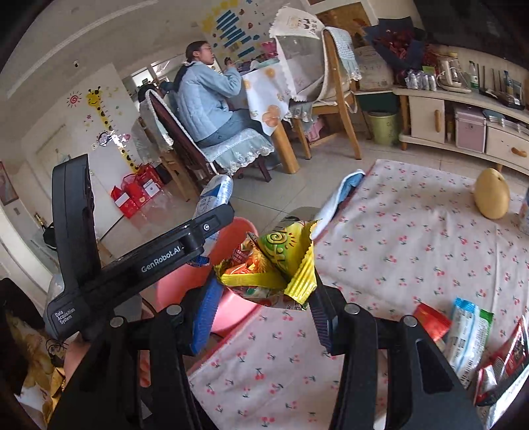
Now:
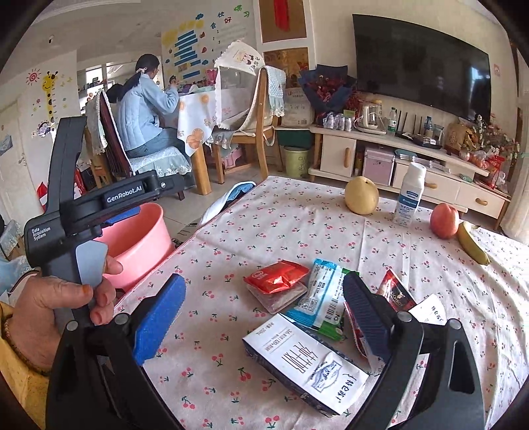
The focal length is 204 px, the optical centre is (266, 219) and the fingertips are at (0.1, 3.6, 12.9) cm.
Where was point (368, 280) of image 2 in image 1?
[499, 322]
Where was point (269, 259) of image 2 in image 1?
[403, 298]
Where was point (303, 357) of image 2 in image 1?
out of view
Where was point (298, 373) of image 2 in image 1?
out of view
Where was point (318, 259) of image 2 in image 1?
[458, 299]
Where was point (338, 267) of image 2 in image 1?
[476, 308]
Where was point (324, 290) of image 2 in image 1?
[464, 351]
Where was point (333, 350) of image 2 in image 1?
out of view
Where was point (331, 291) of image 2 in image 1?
[469, 351]
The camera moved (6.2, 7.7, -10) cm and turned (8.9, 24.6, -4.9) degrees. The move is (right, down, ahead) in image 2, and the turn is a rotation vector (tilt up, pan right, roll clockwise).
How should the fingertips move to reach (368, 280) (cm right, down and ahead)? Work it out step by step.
Match in image 1: (499, 322)
Lens distortion: too large to triangulate
Depth ≈ 27.3 cm
Right of the camera ≈ 15.6 cm
Down from the camera ≈ 9.4 cm
Offset = (right, down, depth) - fingertips = (15.6, 9.4, 27.3) - (0.1, 3.6, 12.9) = (15.5, 5.8, 14.4) cm
Between the fingers? no
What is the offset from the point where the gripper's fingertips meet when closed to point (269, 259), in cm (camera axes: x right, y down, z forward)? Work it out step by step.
Match in image 1: (403, 298)
Lens distortion: too large to triangulate
Depth ≈ 33.0 cm
Right of the camera = (x - centre x) × depth / focal length = (269 - 266) × 33.0 / 204 = 0.5 cm
Down from the camera = (y - centre y) × depth / focal length = (259 - 219) × 33.0 / 204 = 6.5 cm
Offset = (right, down, depth) - fingertips = (0.5, 6.5, 33.0) - (0.1, 3.6, 12.9) = (0.4, 2.9, 20.1) cm
Between the fingers? no
